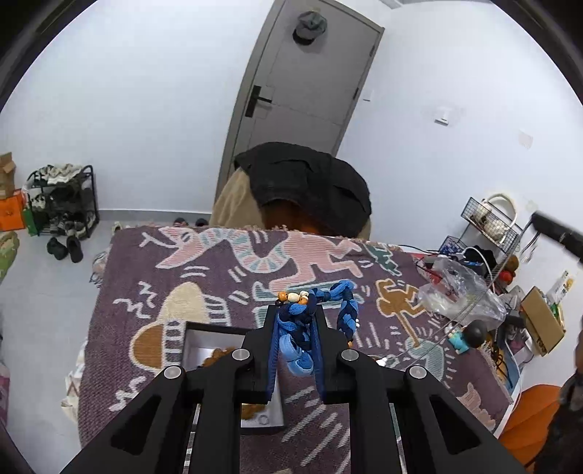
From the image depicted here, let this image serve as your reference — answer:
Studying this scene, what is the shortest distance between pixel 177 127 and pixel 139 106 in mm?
336

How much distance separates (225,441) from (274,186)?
1.967 feet

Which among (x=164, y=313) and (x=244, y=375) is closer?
(x=244, y=375)

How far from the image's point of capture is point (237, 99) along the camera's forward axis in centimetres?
120.1

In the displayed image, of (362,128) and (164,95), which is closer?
(164,95)

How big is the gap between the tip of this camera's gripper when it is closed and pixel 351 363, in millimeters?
63

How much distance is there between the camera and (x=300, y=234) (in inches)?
19.53

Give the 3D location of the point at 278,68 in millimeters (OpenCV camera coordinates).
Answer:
(-100, -1244, 1128)

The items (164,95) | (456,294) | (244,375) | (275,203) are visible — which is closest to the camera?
(244,375)

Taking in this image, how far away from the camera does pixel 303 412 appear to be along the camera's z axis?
0.226 m

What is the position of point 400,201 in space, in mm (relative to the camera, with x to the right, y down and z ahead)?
(616, -296, 1160)

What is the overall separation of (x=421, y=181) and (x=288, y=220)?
2.627 feet

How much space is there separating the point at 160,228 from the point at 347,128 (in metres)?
1.694

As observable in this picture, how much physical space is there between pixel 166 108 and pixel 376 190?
1489mm

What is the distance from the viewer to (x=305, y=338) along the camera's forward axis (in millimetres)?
112

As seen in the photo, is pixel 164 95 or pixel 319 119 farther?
pixel 319 119

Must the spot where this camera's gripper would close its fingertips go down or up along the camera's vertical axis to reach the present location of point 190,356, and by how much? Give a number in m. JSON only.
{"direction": "down", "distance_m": 0.082}

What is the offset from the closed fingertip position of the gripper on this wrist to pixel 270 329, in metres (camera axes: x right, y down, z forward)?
(-0.010, 0.000, -0.033)

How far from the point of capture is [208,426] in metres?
0.044

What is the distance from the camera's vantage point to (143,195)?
138.1cm

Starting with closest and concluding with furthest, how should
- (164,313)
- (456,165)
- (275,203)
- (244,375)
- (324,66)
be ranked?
(244,375)
(164,313)
(275,203)
(456,165)
(324,66)

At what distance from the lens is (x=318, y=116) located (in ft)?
4.812

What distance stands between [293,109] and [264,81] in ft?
1.005

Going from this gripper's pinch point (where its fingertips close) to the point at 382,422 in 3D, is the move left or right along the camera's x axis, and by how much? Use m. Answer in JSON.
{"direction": "right", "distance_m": 0.024}

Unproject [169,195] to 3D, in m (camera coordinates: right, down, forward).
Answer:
(-0.941, -0.438, 1.477)

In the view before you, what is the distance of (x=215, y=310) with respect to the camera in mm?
308

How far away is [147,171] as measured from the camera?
128.8 cm
